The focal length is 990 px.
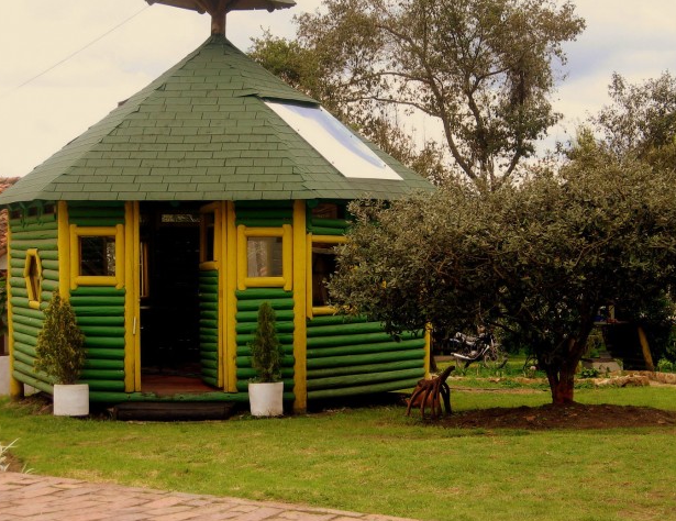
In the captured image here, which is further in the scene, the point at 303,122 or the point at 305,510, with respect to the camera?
the point at 303,122

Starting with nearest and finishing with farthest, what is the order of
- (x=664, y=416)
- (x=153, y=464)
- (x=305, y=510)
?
(x=305, y=510) < (x=153, y=464) < (x=664, y=416)

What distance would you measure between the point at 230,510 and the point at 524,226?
5382mm

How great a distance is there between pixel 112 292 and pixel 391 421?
4354mm

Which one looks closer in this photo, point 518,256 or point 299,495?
point 299,495

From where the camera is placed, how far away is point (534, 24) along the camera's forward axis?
2870cm

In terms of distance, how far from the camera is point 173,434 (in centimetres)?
1258

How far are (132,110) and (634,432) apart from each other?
8768 mm

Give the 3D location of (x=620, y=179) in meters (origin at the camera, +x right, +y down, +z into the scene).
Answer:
(3.37, -0.96, 11.71)

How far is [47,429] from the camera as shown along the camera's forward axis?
517 inches

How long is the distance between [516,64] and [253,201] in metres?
17.2

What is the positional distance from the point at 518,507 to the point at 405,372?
26.4 ft

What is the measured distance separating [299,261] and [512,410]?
3590mm

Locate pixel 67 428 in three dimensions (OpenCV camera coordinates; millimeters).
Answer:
(-3536, 2191, 13194)

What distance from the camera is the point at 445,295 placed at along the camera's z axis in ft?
38.8

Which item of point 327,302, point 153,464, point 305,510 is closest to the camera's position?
point 305,510

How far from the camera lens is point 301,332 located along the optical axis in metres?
14.2

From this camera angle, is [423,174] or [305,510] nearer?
[305,510]

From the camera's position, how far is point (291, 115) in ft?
51.4

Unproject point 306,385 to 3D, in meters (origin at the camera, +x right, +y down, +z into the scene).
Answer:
(-0.45, 1.78, 14.27)

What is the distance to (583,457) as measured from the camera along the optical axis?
968 centimetres

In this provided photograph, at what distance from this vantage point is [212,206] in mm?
14495

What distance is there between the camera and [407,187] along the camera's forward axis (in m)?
15.7
